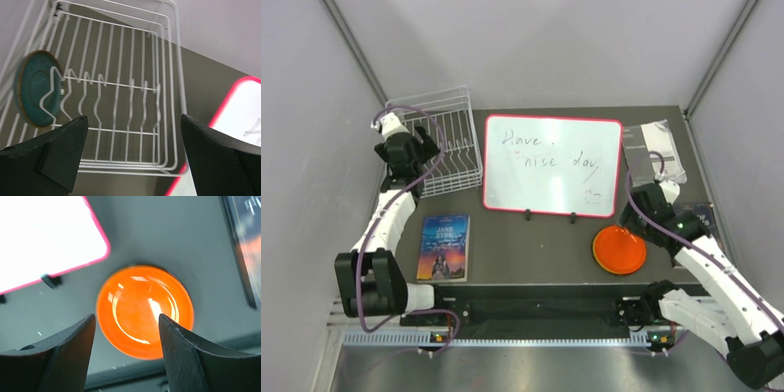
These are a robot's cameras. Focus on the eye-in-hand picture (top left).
How much lateral travel brings the tool tip in line with the dark teal plate near (36, 87)? Answer in cm. Just the number. Use signs: + is right.
-16.6
What is the projected distance from the fingertips to the dark teal plate near (36, 87) along the approach direction? Answer in cm. Just the number.
10.4
